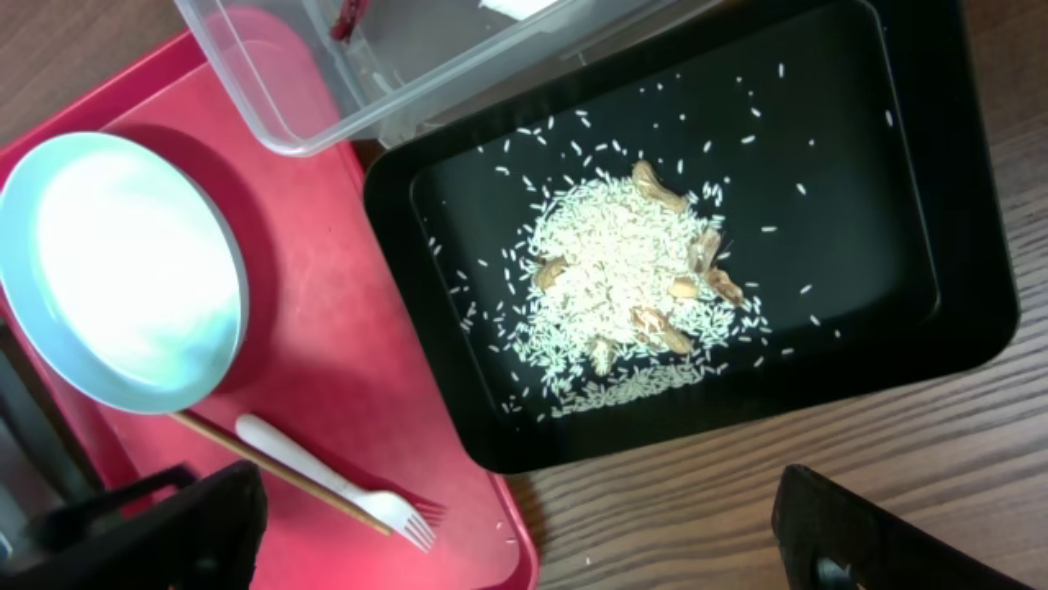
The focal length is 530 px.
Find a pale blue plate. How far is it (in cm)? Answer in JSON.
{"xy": [121, 263], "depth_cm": 35.3}
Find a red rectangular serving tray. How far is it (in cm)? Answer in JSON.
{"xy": [329, 376], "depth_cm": 34.6}
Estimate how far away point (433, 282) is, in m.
0.308
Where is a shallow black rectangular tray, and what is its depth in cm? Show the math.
Location: (889, 238)
Edge pixels: (402, 294), (986, 154)
Span in the image = sqrt((986 - 402)**2 + (294 - 154)**2) = 601 px
Physical span ~ 27.4 cm
Depth = focal length * physical span / span in the image = 530 * 27.4 / 601 = 24.2 cm
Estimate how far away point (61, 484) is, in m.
0.391
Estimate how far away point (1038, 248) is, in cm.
25.1
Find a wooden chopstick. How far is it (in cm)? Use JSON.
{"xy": [198, 425], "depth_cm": 37.0}
